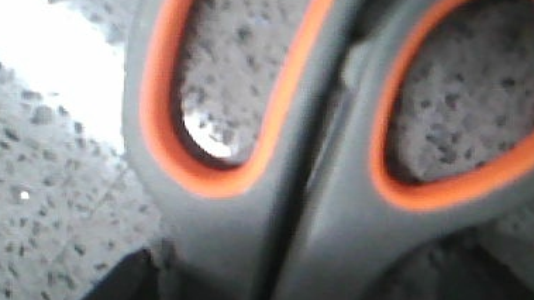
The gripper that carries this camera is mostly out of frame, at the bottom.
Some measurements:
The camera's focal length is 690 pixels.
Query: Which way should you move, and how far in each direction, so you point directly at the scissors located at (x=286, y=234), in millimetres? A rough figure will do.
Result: left: 4 millimeters and up: 10 millimeters
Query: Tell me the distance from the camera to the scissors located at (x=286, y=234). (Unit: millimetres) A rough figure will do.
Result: 117 millimeters
